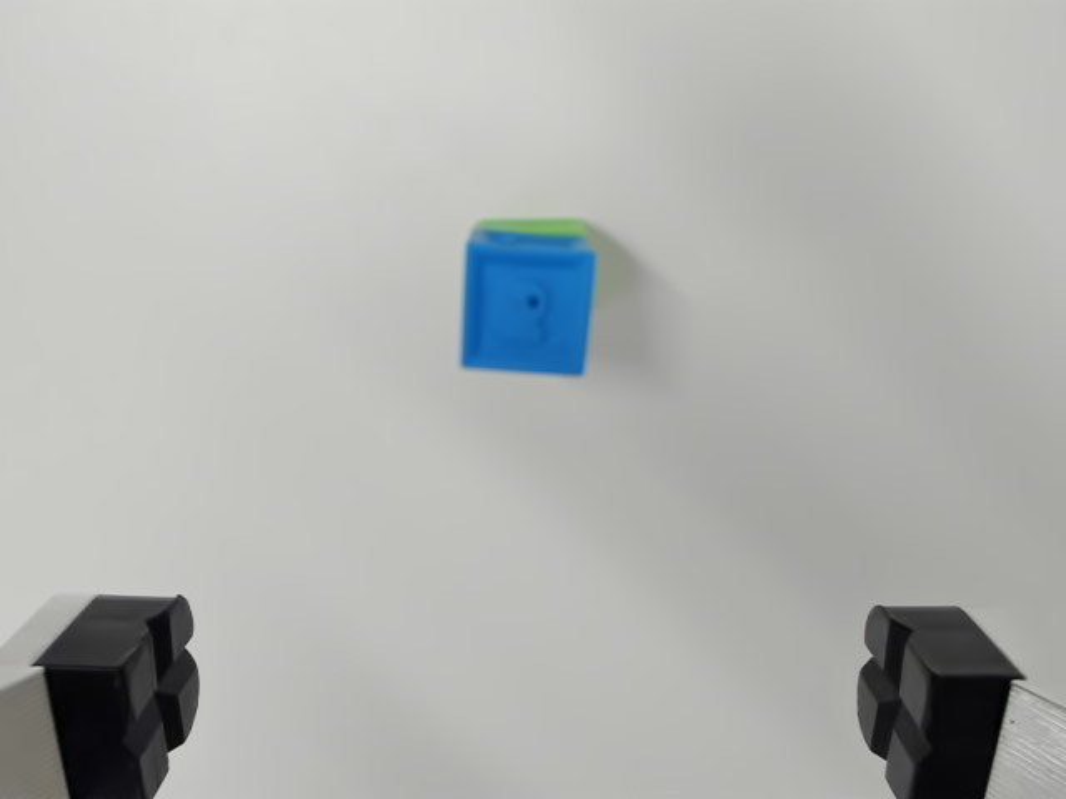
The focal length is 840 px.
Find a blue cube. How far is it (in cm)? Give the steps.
Position in the image: (530, 267)
Edges: (466, 290), (591, 298)
Size in pixels = √((591 - 466)² + (298 - 290)²) = 125 px
True size ≈ 5.2 cm
Depth = focal length × true size / size in pixels = 840 × 5.2 / 125 = 34.9 cm
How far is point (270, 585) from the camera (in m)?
0.507
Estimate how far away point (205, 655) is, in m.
0.521
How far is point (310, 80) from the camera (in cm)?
42.5
